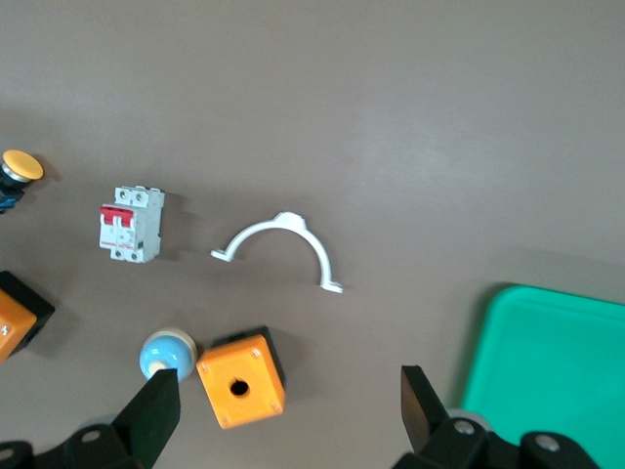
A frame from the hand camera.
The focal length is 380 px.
- lens-to-point column 27, row 345 distance: 0.468 m
- point column 551, row 280 camera range: 0.443 m
- point column 80, row 236 observed depth: 0.446 m
- point column 298, row 205 z-depth: 0.435 m
- distance between point column 298, row 205 and point column 160, row 234: 0.166 m
- point column 104, row 184 camera distance: 0.436 m
- point column 160, row 234 depth from viewpoint: 0.443 m
- 3D dist point column 27, row 345 to point column 419, row 231: 0.501 m
